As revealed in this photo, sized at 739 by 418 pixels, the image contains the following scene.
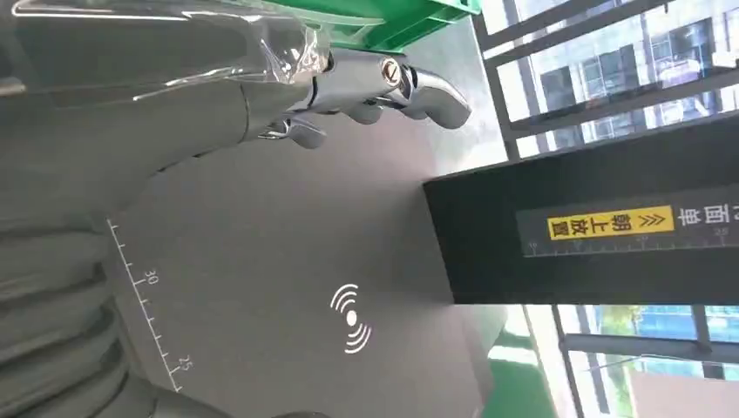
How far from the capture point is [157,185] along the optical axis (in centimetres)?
19.5
